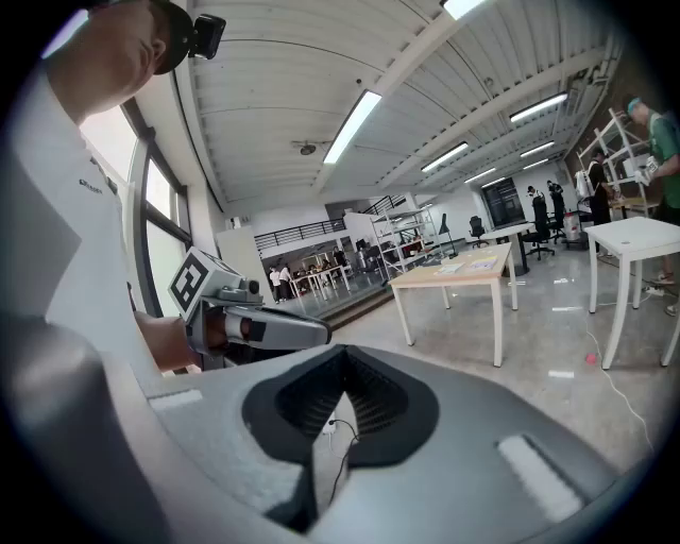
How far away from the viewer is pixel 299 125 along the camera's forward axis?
1.572 meters

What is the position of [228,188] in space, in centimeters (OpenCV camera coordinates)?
(-196.7, -138.7, 224.6)

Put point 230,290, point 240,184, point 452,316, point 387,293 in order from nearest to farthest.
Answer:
point 230,290
point 452,316
point 240,184
point 387,293

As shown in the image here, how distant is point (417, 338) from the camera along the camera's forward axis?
1673 mm

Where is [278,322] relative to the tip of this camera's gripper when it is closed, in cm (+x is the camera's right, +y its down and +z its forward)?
(-5.1, -0.5, 2.9)

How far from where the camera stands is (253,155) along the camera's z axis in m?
1.791

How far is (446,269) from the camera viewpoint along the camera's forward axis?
119.6 centimetres

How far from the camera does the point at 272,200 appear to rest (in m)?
2.958

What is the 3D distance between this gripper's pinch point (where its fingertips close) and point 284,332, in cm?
5.6

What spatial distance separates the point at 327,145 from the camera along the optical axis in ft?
6.895

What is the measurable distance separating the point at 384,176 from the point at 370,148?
150.4 cm

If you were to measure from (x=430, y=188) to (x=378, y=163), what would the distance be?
10.371 feet

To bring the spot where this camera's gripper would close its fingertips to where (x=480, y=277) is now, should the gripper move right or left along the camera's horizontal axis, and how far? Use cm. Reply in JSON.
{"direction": "right", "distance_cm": 87.1}

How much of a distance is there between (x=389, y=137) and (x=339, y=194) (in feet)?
5.689

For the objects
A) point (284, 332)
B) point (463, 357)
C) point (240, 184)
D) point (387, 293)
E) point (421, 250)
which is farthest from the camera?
point (421, 250)

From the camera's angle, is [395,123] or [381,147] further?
[381,147]

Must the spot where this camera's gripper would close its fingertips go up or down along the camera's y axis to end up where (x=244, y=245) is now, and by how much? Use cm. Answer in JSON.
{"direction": "up", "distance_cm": 32.1}

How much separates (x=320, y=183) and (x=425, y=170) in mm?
2438

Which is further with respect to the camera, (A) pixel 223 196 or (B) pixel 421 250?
(B) pixel 421 250

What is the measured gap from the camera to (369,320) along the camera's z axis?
271.0cm

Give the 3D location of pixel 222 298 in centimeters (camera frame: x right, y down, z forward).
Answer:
(-12.8, 3.1, 14.6)

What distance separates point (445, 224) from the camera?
1.650m

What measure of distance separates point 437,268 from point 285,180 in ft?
9.520

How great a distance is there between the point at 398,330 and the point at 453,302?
983 mm

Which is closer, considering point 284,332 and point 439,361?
point 284,332

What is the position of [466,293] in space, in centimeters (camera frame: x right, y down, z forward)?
(197.5, 39.5, 218.2)

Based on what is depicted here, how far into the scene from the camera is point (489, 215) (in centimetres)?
520.2
